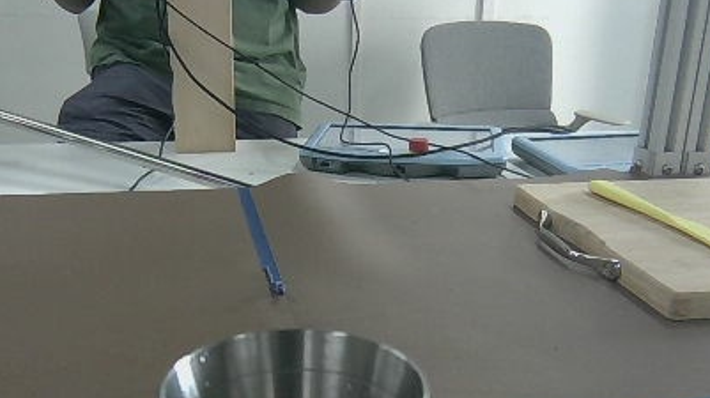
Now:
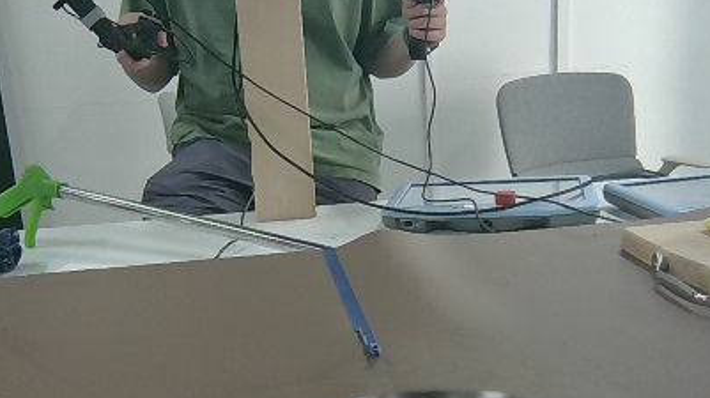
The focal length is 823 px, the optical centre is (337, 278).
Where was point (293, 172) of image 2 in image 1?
[213, 104]
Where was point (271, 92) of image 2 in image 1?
[195, 22]
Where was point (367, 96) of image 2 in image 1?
[292, 31]
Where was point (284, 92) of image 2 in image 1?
[208, 23]
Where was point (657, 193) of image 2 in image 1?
[560, 149]
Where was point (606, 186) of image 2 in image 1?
[515, 139]
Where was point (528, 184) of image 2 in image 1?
[441, 132]
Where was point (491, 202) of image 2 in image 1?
[405, 148]
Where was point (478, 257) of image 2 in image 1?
[383, 204]
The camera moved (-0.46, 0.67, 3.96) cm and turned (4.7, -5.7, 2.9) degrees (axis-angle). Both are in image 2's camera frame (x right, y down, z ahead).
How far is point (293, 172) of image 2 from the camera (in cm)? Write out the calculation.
In image 1: (213, 104)
Lens distortion: small
With the camera's turn undone = (213, 104) rotated by (-4.7, 5.7, -2.9) degrees = (290, 179)
Disparity in y = 179 - 172 = 7 px, too small to triangulate
Estimated depth ≈ 126.7 cm
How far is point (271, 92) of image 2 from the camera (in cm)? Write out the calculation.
In image 1: (195, 22)
Lens distortion: small
With the camera's turn undone = (195, 22) rotated by (-4.7, 5.7, -2.9) degrees = (270, 102)
Disparity in y = 102 - 92 = 10 px
Pixels from centre = 102 - 278 = -176 px
Depth = (focal length · move down - pixels from centre · move ahead) / disparity = (823 · 0.67 - (-176) · 3.96) / 10 = (551.41 - (-696.96)) / 10 = 1248.37 / 10 = 124.8 cm
